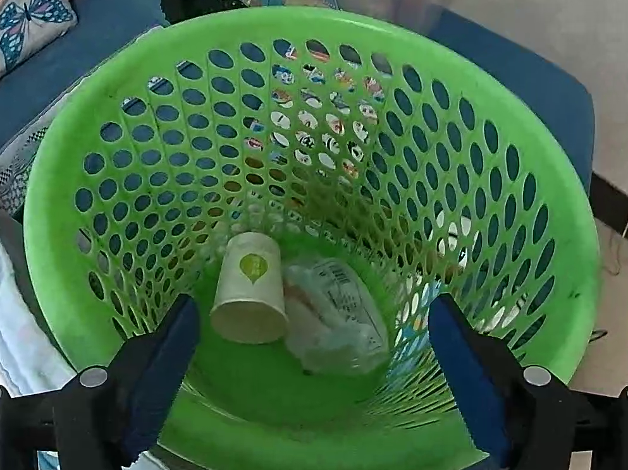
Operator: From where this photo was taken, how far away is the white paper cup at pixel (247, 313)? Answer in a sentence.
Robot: The depth at the white paper cup at pixel (247, 313) is 304mm.
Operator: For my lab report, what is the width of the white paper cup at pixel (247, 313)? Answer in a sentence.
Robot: The breadth of the white paper cup at pixel (247, 313) is about 56mm.
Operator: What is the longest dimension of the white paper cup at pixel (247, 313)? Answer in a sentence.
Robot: The longest measurement of the white paper cup at pixel (247, 313) is around 98mm.
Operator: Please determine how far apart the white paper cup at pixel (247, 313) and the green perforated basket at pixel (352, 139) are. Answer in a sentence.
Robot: distance from the white paper cup at pixel (247, 313) to the green perforated basket at pixel (352, 139) is roughly 163mm
